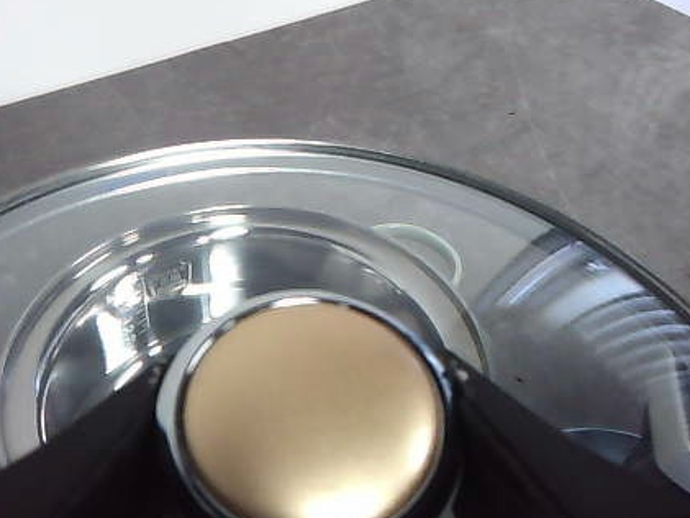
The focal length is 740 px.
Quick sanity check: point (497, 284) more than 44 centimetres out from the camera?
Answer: no
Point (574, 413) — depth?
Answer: 17.3 centimetres
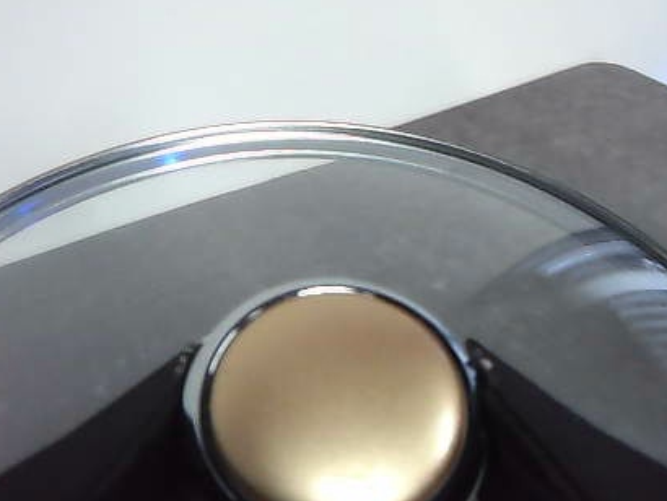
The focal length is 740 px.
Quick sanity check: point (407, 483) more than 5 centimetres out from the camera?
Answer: yes
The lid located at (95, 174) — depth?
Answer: 17.6 centimetres
